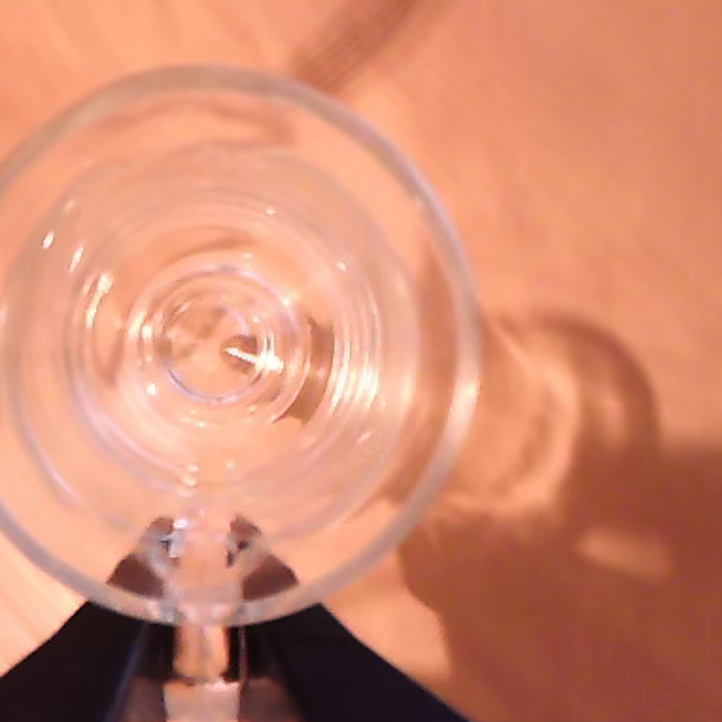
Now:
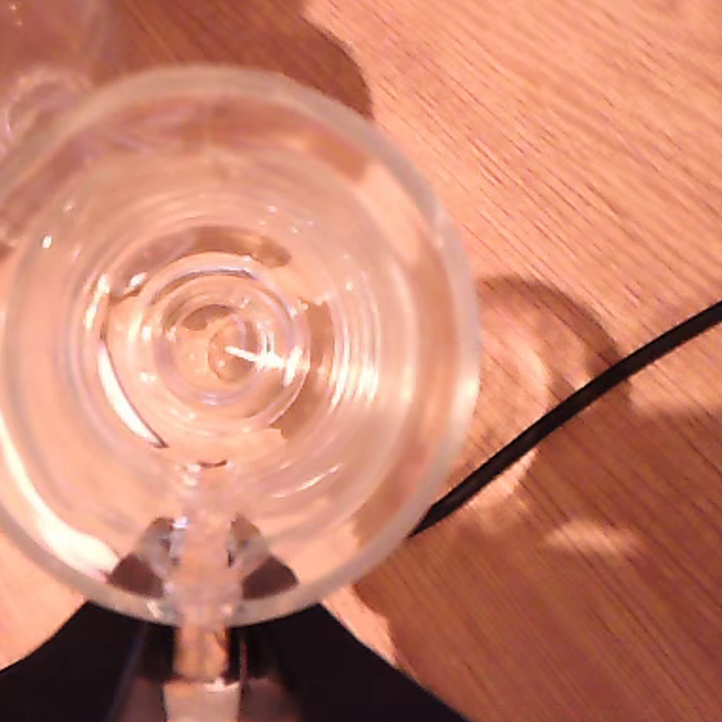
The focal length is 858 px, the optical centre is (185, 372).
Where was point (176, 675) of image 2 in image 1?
moved
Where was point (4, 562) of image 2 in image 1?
out of view
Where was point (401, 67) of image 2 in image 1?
out of view
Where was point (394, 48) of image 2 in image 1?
out of view
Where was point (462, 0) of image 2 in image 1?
out of view
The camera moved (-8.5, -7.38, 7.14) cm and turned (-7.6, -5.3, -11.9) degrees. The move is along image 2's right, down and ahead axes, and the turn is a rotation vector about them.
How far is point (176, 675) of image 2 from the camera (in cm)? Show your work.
Match in image 1: it moved, so can't triangulate
Depth by eye ≈ 11.1 cm
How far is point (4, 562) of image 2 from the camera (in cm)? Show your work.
Match in image 1: out of view, so can't triangulate
Depth by eye ≈ 24.4 cm
